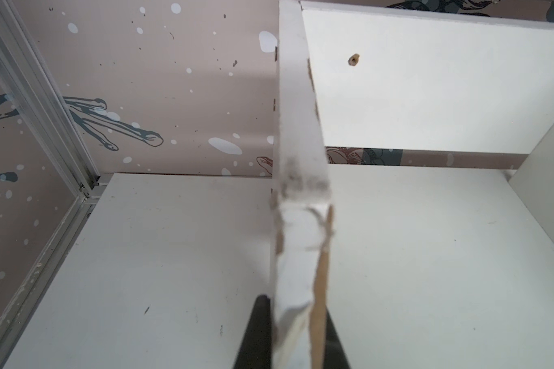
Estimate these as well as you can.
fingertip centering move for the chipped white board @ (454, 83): right by 92 millimeters, up by 51 millimeters
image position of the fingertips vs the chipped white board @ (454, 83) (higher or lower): lower
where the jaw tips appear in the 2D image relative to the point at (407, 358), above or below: above
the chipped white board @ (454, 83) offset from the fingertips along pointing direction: 95 millimeters
